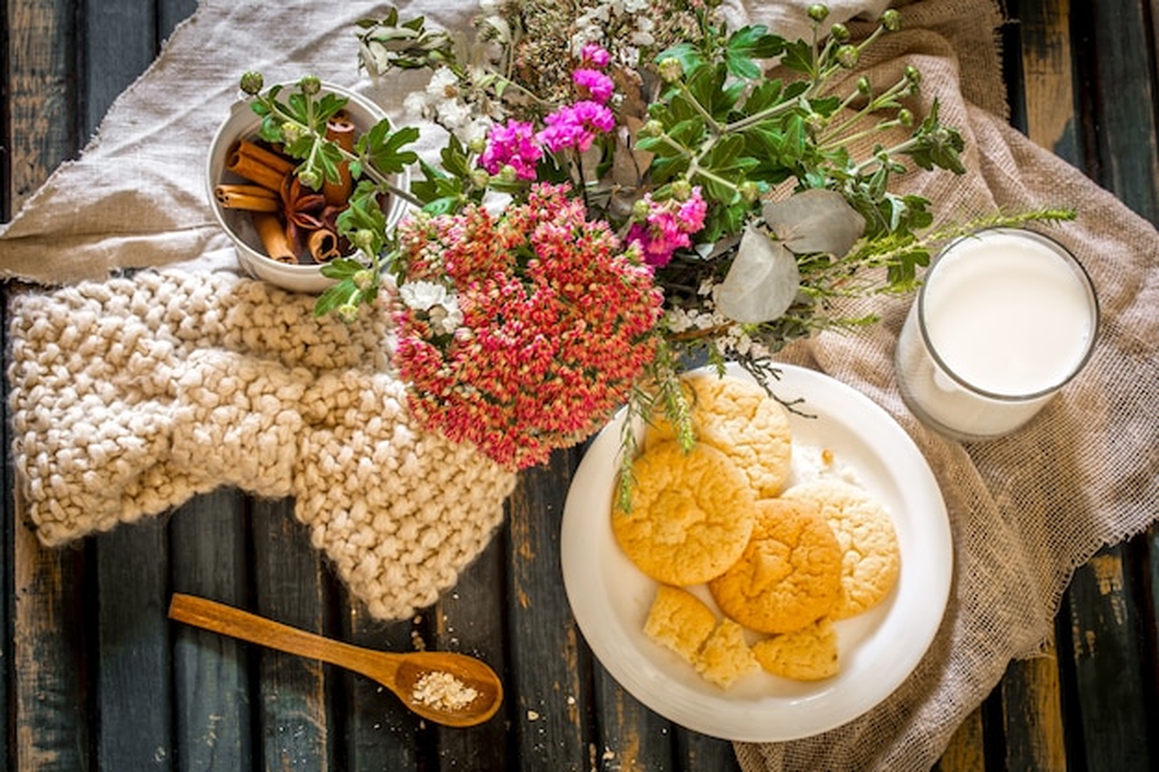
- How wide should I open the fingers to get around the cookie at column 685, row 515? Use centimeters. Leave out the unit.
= 6.6
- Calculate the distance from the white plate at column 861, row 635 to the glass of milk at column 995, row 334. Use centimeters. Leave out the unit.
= 15.7
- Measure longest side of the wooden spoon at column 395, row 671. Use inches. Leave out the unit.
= 6.4
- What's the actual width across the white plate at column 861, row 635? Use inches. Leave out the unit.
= 7.0
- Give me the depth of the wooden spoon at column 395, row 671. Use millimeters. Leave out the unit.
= 870
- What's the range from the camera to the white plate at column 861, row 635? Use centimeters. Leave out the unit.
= 88.1
